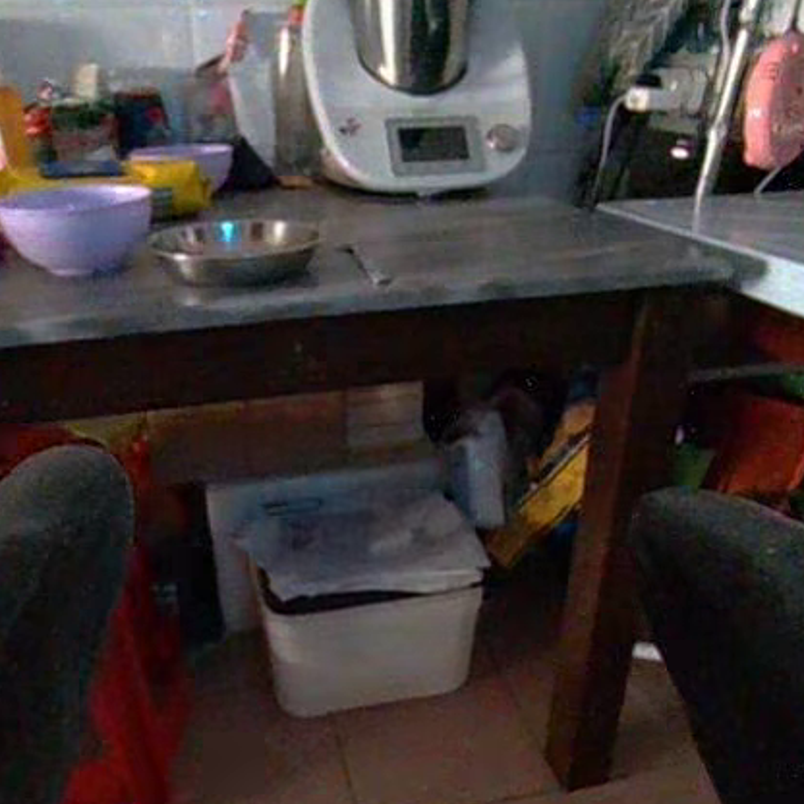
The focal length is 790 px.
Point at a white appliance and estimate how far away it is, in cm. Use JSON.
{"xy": [393, 140], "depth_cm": 95.1}
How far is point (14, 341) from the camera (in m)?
0.57
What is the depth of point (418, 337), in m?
0.64
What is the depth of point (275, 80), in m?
1.09
